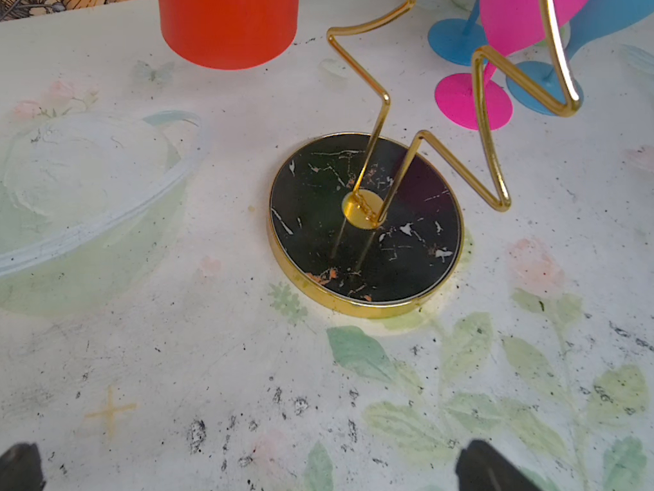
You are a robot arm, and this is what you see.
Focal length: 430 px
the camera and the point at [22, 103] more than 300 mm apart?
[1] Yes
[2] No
[1]

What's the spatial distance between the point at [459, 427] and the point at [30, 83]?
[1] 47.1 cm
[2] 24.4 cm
[1]

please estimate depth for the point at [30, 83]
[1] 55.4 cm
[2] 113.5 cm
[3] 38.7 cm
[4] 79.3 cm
[3]

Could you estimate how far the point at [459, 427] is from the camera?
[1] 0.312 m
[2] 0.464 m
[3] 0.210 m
[1]

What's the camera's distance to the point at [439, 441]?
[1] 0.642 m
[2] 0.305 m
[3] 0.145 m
[2]

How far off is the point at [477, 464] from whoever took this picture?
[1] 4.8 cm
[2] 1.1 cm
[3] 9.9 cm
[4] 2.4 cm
[3]

